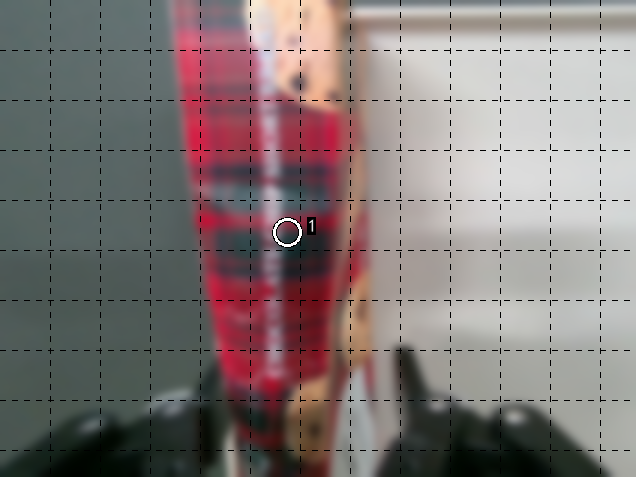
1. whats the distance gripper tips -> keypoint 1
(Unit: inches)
Distance is 3.2 inches.
